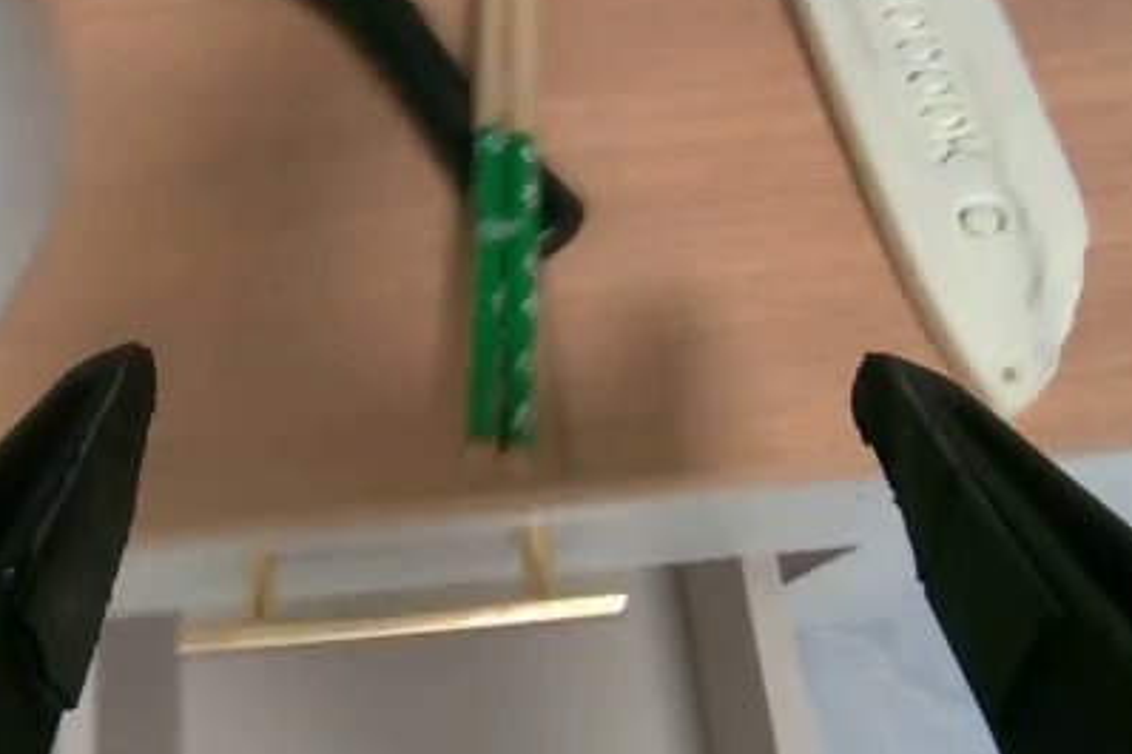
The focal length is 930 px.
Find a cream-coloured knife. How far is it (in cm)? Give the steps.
Location: (917, 55)
Edge pixels: (857, 165), (1037, 94)
Size in the image = sqrt((1037 - 857)**2 + (165 - 94)**2) = 193 px
Physical size ~ 4.8 cm
Distance = focal length * physical size / size in the image = 930 * 4.8 / 193 = 23.1 cm
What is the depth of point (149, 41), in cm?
26.8
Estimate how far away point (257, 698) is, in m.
0.58
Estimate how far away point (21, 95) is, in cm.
22.0
